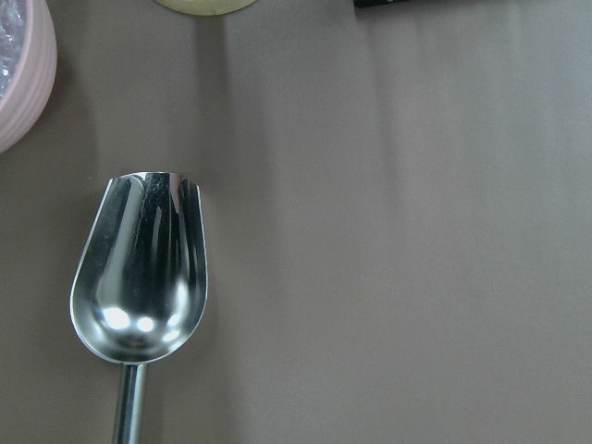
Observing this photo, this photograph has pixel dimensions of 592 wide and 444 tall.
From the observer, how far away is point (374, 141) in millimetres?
364

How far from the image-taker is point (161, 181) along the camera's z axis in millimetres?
342

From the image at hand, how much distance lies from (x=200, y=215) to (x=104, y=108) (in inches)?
4.94

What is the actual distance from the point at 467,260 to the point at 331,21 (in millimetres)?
235

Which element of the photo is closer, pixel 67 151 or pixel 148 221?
pixel 148 221

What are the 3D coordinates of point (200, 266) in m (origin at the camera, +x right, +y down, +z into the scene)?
(-0.075, 0.036, 0.330)

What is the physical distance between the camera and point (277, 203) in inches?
14.15

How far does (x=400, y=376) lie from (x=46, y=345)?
29.1cm

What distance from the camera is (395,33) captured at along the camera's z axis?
370 mm

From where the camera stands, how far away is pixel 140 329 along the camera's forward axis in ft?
1.015

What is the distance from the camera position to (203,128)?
0.362 m

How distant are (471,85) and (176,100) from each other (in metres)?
0.253

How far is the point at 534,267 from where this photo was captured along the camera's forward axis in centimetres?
36.1

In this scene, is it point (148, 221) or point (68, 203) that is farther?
point (68, 203)

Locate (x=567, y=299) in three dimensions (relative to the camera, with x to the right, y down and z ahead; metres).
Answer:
(0.228, 0.066, 0.360)

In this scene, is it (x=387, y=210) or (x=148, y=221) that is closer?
(x=148, y=221)

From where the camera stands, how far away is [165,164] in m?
0.359

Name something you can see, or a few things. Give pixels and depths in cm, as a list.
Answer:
- steel scoop (139, 287): 31.3 cm
